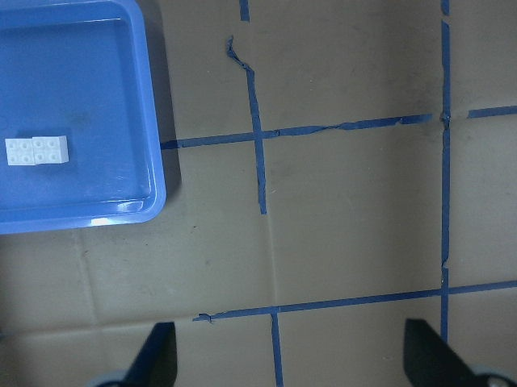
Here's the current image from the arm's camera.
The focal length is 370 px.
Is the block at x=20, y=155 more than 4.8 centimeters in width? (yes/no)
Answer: no
